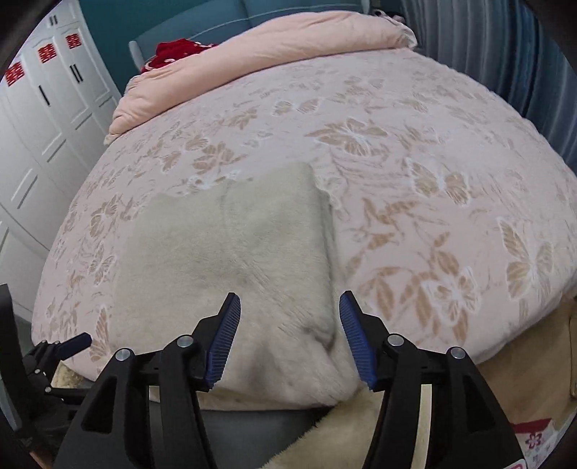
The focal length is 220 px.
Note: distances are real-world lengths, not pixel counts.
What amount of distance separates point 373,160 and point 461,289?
0.226 meters

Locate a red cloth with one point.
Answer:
(173, 54)

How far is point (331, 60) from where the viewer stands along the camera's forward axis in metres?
0.738

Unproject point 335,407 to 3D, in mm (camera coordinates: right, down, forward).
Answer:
(46, 166, 177)

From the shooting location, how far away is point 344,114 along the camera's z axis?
41.0 cm

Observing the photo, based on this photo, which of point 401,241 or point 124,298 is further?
point 401,241

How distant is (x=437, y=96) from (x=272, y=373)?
28.53 inches

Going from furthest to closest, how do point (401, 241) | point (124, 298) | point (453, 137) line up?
point (453, 137) > point (401, 241) > point (124, 298)

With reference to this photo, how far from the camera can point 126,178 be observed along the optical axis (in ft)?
1.612

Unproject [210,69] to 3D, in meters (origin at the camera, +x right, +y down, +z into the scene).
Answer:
(-0.345, -0.756, 0.707)

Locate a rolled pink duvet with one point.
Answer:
(289, 40)

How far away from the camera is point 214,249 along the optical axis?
186 mm

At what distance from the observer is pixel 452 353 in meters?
0.062

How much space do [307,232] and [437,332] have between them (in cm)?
16.1

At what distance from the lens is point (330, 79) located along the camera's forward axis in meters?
0.564

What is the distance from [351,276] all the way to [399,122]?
1.150ft

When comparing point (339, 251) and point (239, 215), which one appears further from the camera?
point (339, 251)

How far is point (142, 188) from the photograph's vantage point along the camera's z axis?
1.400 ft

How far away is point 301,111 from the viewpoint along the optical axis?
44.7 cm
